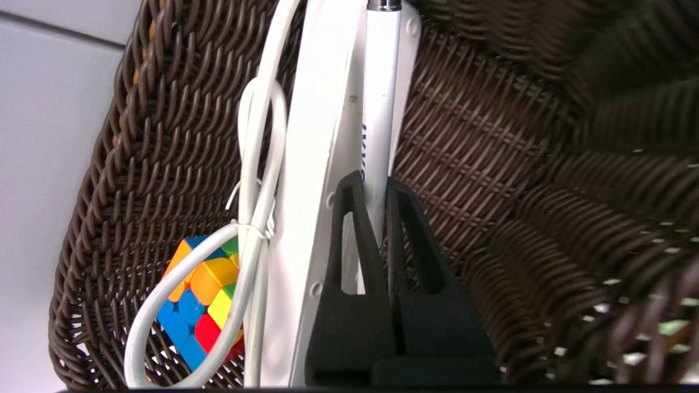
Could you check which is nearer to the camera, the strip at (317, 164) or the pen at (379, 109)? pen
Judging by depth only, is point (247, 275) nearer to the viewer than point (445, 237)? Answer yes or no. Yes
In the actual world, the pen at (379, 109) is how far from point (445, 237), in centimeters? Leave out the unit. 10.7
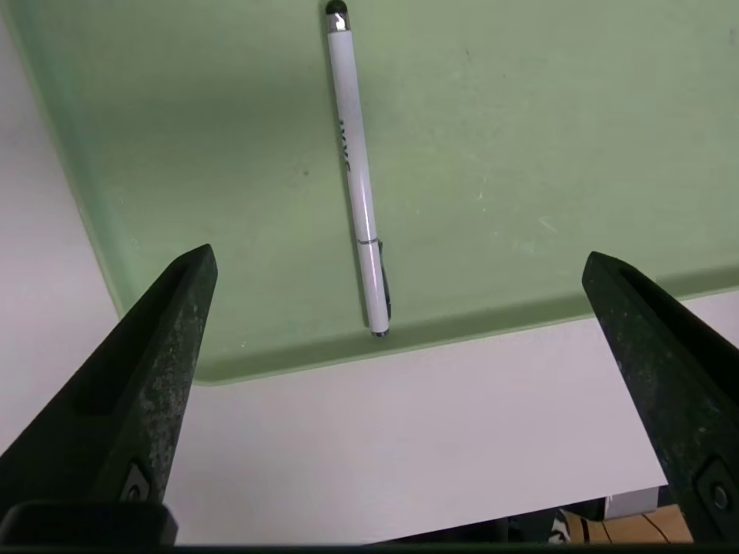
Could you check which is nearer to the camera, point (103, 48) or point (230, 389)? point (103, 48)
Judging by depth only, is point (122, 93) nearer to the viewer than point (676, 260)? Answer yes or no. Yes
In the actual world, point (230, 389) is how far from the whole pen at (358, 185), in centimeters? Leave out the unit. 12.1
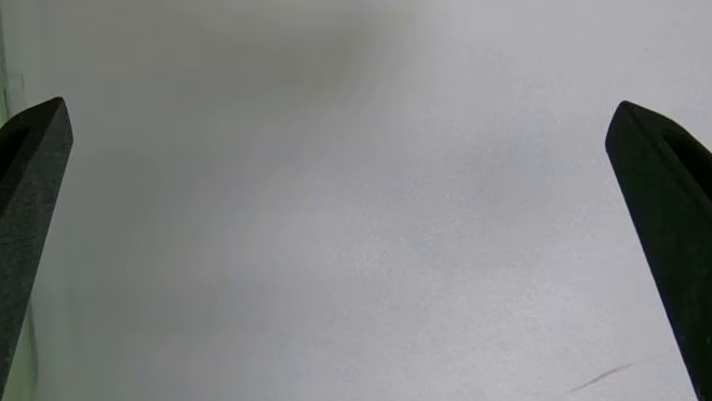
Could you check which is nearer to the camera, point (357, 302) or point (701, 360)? point (701, 360)
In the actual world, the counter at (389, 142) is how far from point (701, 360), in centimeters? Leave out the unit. 15.5
